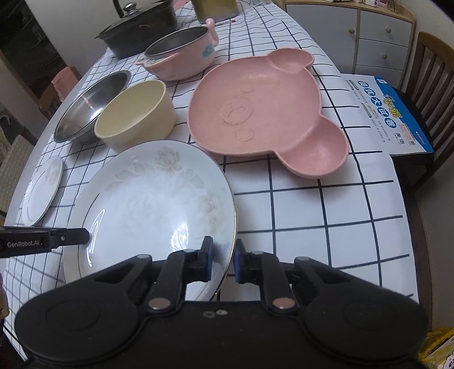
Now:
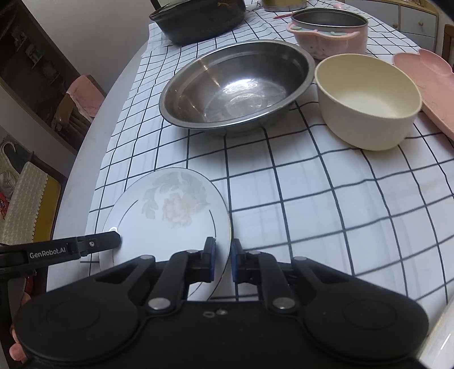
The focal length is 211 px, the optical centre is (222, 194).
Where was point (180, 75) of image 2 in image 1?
[78, 99]
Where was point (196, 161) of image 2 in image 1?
[70, 157]
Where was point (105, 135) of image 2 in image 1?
[52, 131]
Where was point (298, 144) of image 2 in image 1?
[105, 150]
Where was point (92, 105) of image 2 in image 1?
hidden
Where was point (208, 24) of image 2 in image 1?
[135, 42]
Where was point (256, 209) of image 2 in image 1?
[74, 186]
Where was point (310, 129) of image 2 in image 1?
hidden
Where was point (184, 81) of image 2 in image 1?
[80, 103]
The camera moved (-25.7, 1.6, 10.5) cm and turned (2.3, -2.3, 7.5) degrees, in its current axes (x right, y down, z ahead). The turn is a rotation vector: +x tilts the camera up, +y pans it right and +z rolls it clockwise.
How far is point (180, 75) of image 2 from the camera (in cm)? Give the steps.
Match in image 1: (78, 99)
Lens distortion: too large to triangulate
Estimated depth ≈ 25.4 cm
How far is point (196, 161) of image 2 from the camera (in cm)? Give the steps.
Match in image 1: (70, 157)
Lens distortion: too large to triangulate
Estimated depth ≈ 23.3 cm
